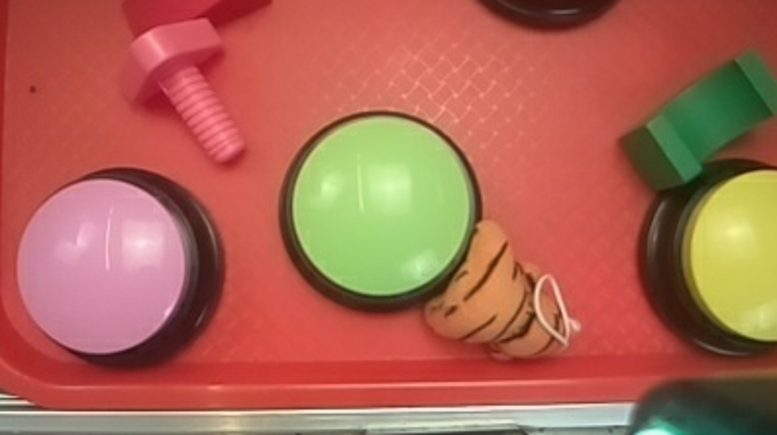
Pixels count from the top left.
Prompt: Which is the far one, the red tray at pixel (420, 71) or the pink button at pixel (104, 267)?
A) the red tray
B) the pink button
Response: A

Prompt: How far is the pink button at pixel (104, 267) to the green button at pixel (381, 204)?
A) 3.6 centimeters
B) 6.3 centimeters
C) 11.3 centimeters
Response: C

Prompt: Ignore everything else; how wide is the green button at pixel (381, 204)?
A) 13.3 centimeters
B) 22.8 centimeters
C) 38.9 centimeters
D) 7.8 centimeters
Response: D

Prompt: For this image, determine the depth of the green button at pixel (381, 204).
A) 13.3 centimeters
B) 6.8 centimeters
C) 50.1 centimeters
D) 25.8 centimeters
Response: D

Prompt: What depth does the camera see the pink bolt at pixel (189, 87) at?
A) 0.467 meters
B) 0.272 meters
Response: B

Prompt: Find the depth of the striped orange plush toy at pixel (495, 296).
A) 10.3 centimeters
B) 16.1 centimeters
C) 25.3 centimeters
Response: C

